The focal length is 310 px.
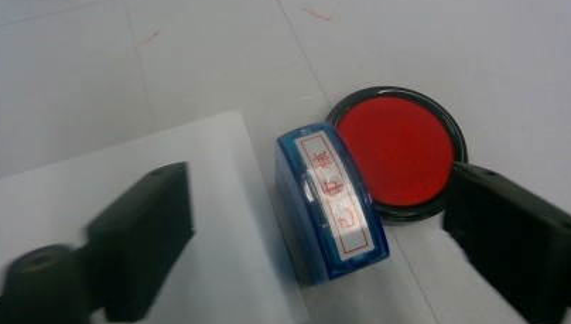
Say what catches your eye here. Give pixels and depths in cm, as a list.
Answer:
- blue stamp [332,203]: 8.7 cm

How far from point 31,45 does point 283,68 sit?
0.149 meters

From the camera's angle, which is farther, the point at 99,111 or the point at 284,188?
the point at 99,111

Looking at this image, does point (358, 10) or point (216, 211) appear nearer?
point (216, 211)

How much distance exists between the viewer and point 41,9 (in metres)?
0.191

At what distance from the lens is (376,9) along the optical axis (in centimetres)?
19.2

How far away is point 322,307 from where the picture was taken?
129mm

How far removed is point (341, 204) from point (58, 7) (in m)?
0.219

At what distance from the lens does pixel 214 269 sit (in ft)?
0.443

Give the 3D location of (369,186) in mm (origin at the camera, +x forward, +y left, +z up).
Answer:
(136, -37, -11)

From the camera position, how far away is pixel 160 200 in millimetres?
77

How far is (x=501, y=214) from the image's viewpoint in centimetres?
7.0

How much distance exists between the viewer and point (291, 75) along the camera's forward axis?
17.3cm

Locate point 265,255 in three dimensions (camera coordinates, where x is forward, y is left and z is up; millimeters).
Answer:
(137, 9, -42)

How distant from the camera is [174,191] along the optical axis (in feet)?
0.279

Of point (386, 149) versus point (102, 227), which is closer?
point (102, 227)

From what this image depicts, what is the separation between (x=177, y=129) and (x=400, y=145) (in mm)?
112
